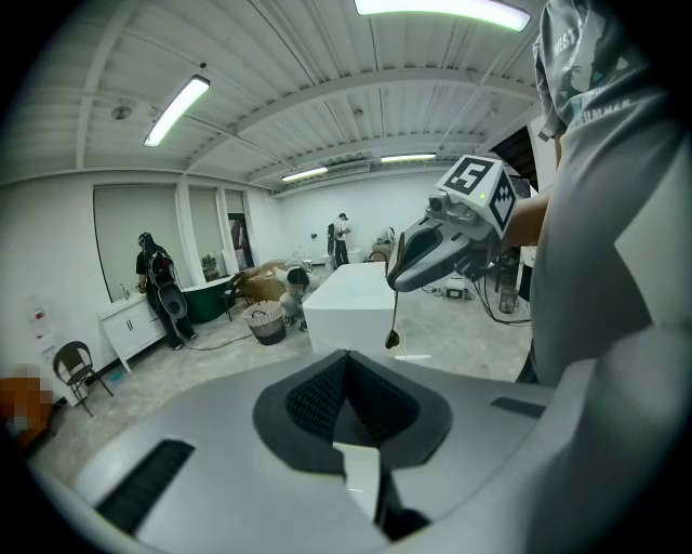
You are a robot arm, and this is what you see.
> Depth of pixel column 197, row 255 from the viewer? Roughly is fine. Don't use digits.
two hundred forty-nine centimetres
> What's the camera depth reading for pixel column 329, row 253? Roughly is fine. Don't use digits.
four hundred fifty-eight centimetres
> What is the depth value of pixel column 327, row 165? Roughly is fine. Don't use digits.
three hundred eighty-four centimetres
